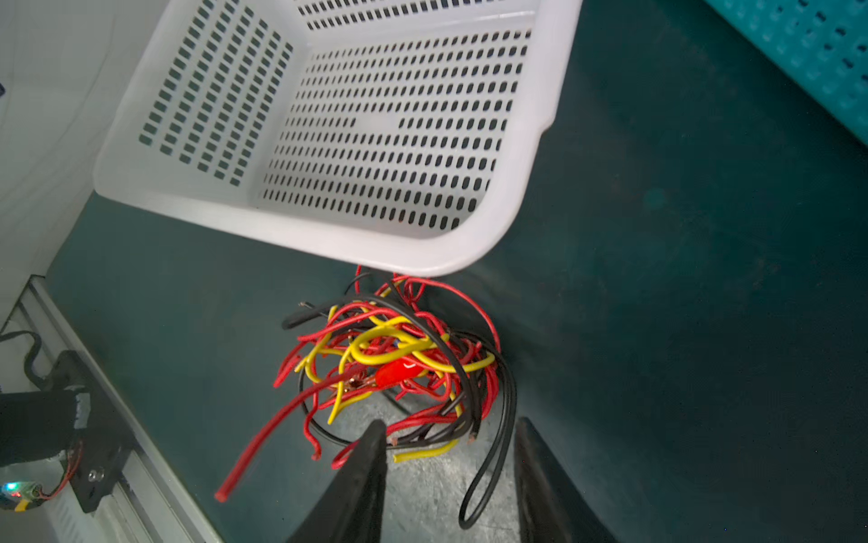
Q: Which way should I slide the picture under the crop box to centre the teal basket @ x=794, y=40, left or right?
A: Left.
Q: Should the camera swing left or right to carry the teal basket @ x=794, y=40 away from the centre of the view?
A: Left.
